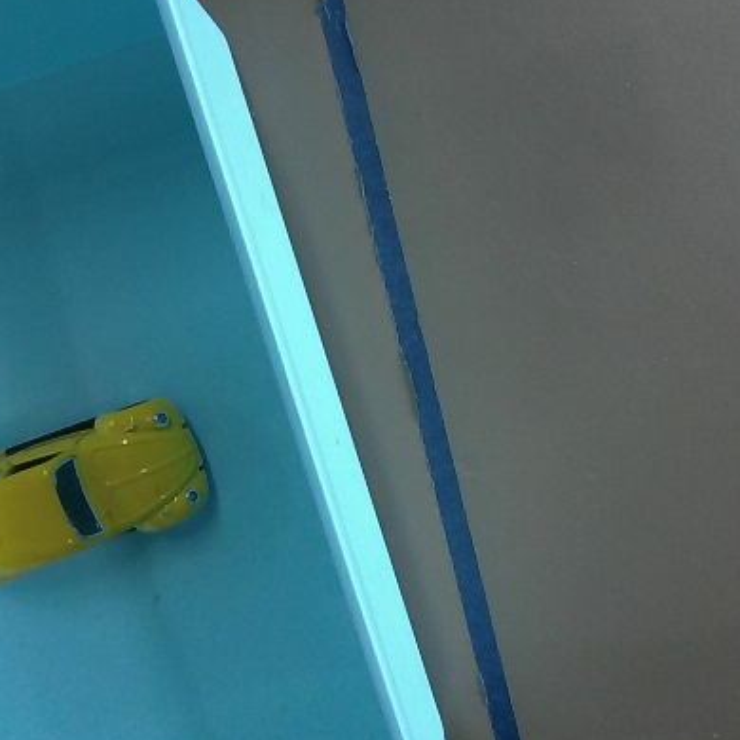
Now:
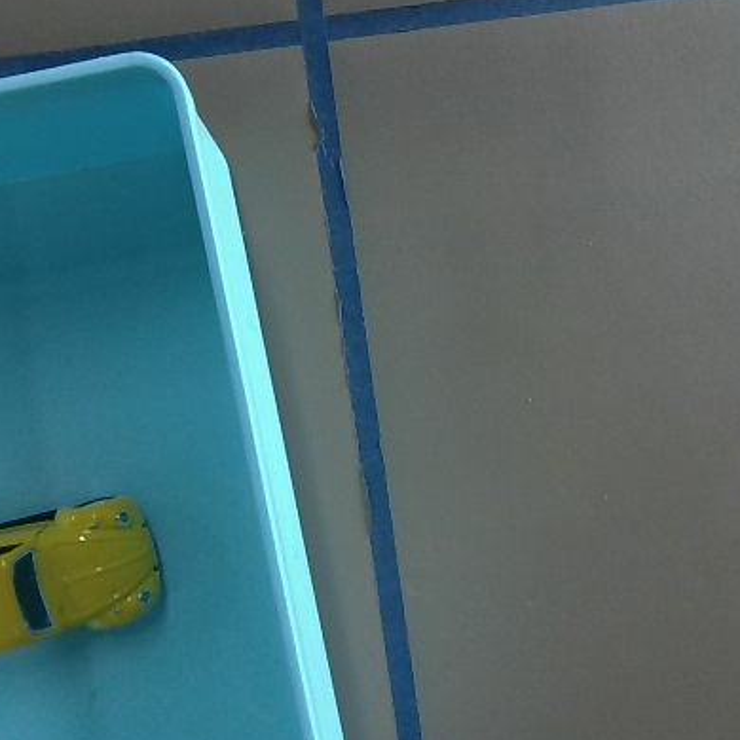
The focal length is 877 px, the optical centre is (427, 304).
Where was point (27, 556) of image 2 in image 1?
[68, 463]
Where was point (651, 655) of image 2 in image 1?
[726, 521]
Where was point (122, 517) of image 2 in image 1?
[160, 418]
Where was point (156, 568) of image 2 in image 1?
[201, 467]
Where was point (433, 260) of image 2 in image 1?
[456, 122]
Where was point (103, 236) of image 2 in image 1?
[107, 131]
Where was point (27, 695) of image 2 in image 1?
[93, 602]
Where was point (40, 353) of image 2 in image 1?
[60, 260]
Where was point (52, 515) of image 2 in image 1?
[92, 422]
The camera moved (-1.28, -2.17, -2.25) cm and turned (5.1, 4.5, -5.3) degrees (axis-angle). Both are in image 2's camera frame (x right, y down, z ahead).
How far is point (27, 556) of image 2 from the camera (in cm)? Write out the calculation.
In image 1: (68, 463)
Lens distortion: small
With the camera's turn undone = (68, 463) rotated by (-5.1, -4.5, 5.3) degrees = (-41, 513)
Shift in x = -41 - 27 = -68 px
Pixels from centre = -41 - 427 = -468 px
Depth = (focal length * move right - pixels from centre * move ahead) / shift = (877 * (-1.28) - (-468) * (-2.25)) / (-68) = (-1122.56 - 1053) / (-68) = -2175.56 / (-68) = 32.0 cm
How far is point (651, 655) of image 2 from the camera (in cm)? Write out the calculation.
In image 1: (726, 521)
Lens distortion: small
With the camera's turn undone = (726, 521) rotated by (-5.1, -4.5, 5.3) degrees = (633, 624)
Shift in y = 624 - 655 = -31 px
Pixels from centre = 624 - 304 = 320 px
Depth = (focal length * move down - pixels from centre * move ahead) / shift = (877 * (-2.17) - 320 * (-2.25)) / (-31) = (-1903.09 - (-720)) / (-31) = -1183.09 / (-31) = 38.2 cm
